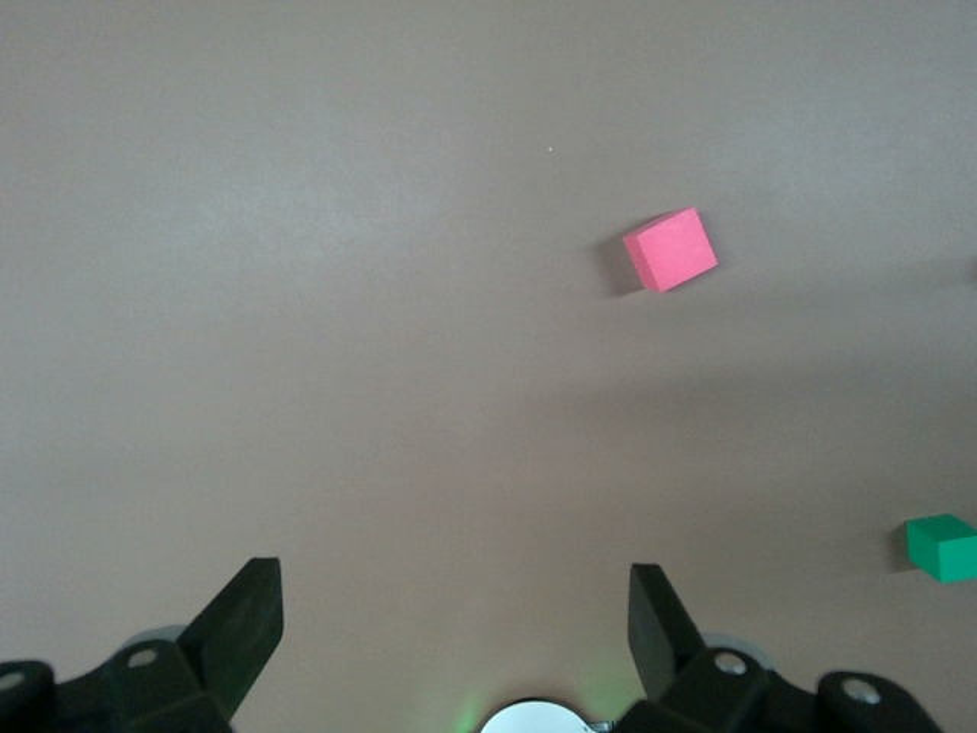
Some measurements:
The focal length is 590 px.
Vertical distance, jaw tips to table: 18.6in
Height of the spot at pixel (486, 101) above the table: 0.0in
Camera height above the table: 24.4in
